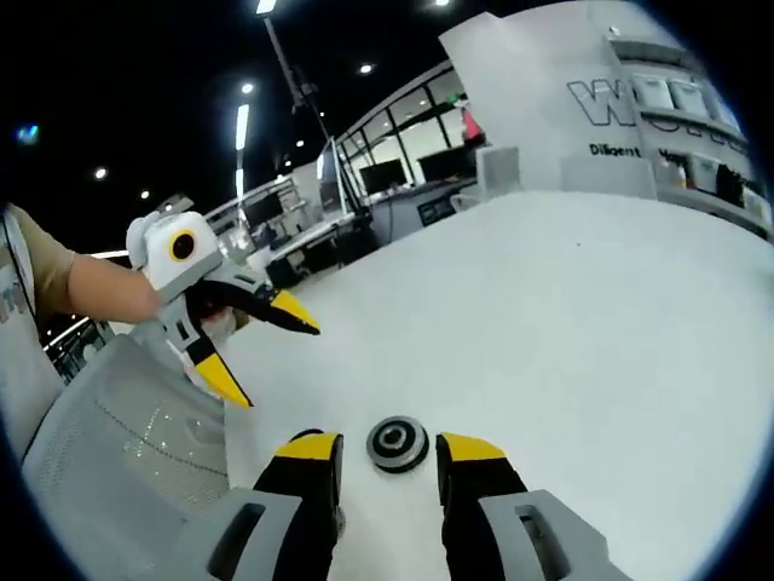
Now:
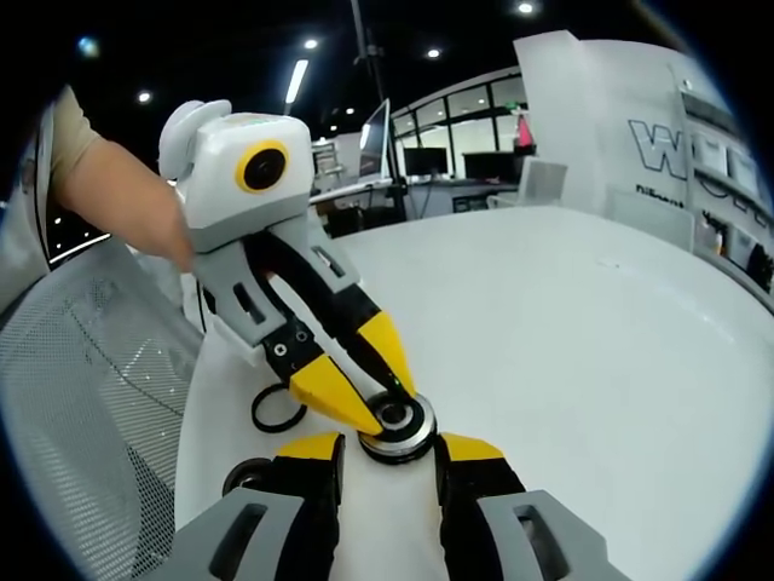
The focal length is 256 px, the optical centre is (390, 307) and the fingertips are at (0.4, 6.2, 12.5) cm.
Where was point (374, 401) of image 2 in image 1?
[376, 429]
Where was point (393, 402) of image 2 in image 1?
[391, 427]
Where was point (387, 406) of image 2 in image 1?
[387, 431]
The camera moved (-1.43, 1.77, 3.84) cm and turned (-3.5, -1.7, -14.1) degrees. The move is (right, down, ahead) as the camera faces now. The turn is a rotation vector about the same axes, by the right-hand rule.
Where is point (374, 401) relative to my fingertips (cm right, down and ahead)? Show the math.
In image 1: (376, 429)
Lens distortion: too large to triangulate
Depth by eye ≈ 13.6 cm
Right of the camera ≈ -0.9 cm
Down from the camera ≈ 5.2 cm
Offset = (right, down, depth) − fingertips = (-0.9, 5.2, 13.6) − (0.4, 6.2, 12.5) = (-1.3, -1.0, 1.1) cm
If I closed now, would that point be between the fingertips? maybe
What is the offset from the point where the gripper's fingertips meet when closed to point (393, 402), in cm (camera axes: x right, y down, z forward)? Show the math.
In image 1: (391, 427)
Lens distortion: too large to triangulate
Depth by eye ≈ 13.2 cm
Right of the camera ≈ 0.2 cm
Down from the camera ≈ 5.1 cm
Offset = (right, down, depth) − fingertips = (0.2, 5.1, 13.2) − (0.4, 6.2, 12.5) = (-0.2, -1.1, 0.7) cm
If I closed now, would that point be between the fingertips? maybe
